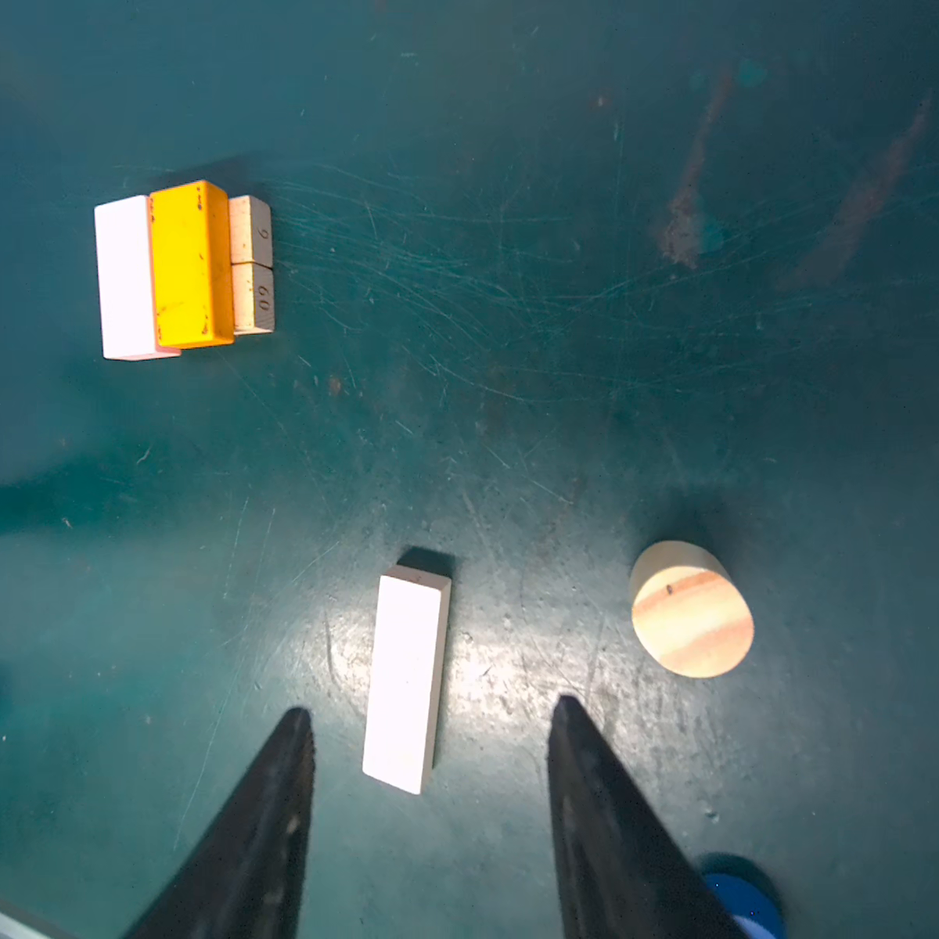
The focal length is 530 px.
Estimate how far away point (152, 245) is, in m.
0.21
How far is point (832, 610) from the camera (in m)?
0.16
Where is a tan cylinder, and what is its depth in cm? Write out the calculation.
Position in the image: (691, 617)
Opposite edges: (641, 640), (731, 581)
Apparent size = sqrt((731 - 641)^2 + (640 - 581)^2) = 108 px
True size ≈ 2.9 cm
Depth = focal length * true size / apparent size = 530 * 2.9 / 108 = 14.2 cm
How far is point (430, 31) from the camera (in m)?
0.20
